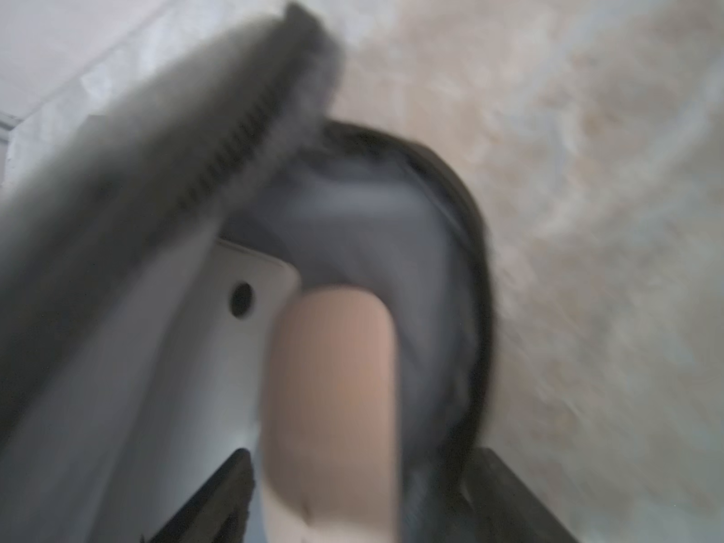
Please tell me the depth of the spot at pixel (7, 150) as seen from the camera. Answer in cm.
41.6 centimeters
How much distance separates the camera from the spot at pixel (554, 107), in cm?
12.3 centimeters
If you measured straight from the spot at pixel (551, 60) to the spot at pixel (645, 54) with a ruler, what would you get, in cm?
3.0 centimeters
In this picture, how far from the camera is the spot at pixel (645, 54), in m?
0.112 meters
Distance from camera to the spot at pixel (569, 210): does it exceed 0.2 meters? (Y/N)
N
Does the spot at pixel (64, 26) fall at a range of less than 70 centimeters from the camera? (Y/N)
Y
